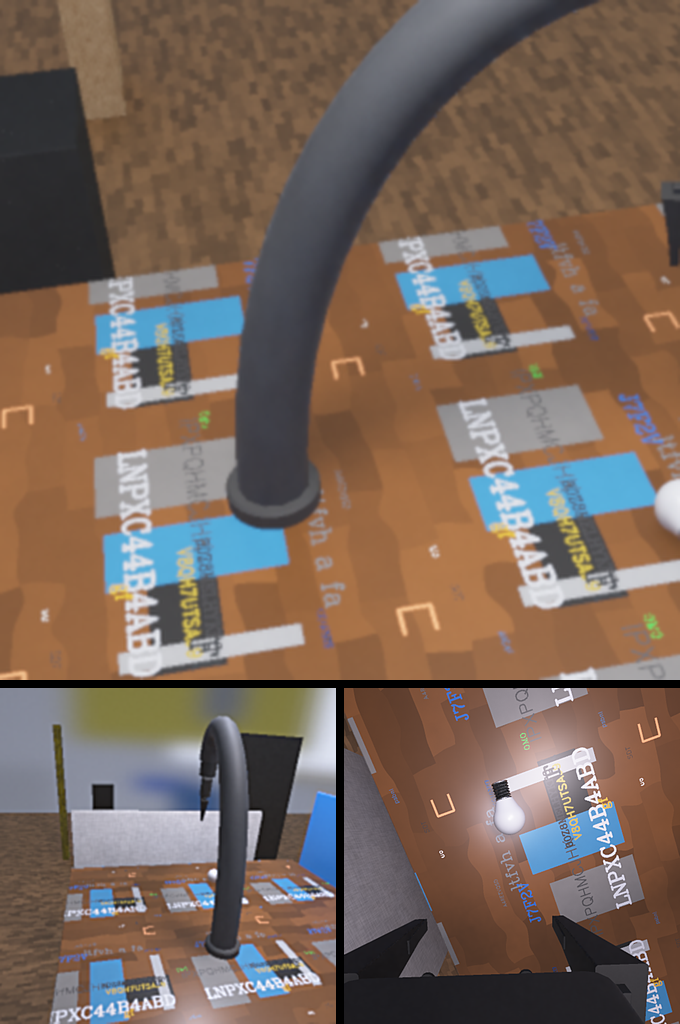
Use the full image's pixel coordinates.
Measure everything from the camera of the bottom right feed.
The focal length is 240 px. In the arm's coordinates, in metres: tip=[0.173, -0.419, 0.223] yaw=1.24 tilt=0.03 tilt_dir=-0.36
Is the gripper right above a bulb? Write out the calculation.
Bulb: at (507, 810)
Going straight down, the gripper lands at: (498, 861)
Offset right in the image ≈ 0.015 m
Offset up in the image ≈ 0.082 m
Image right, in the arm's axes = (cos(yaw), sin(yaw)) = (cos(1.24), sin(1.24)) = (0.325, 0.946)
Image up, in the arm's axes = (-sin(yaw), cos(yaw)) = (-0.946, 0.325)
Move = offset right × image right + offset up × image up = 0.015 × (0.325, 0.946) + 0.082 × (-0.946, 0.325) = (-0.073, 0.041) m
Target = tip + move = (0.173, -0.419) + (-0.073, 0.041) = (0.100, -0.378) m
Distance to move = √((-0.073)² + 0.041²) = 0.084 m
Lined up (within 0.02 m)? 0.084 ≥ 0.02, so no
